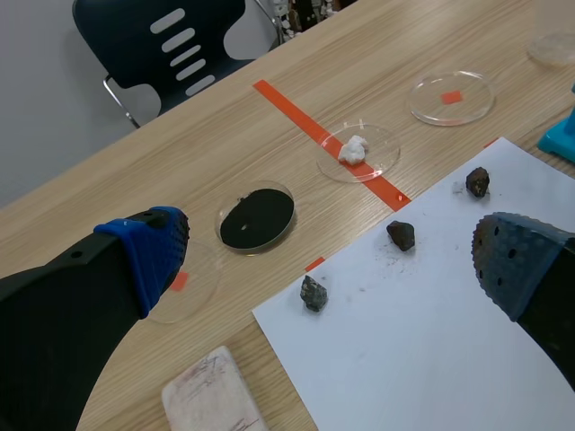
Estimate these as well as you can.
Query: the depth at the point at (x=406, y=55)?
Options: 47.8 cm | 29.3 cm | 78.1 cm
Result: 47.8 cm
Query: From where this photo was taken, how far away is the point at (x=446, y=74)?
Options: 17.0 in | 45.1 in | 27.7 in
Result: 17.0 in
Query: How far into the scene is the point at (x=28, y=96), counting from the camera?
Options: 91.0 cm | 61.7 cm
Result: 91.0 cm
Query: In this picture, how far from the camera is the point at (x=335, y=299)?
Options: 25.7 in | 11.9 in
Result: 11.9 in
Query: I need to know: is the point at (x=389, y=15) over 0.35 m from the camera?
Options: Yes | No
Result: Yes
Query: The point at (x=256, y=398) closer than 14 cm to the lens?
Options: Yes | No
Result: No
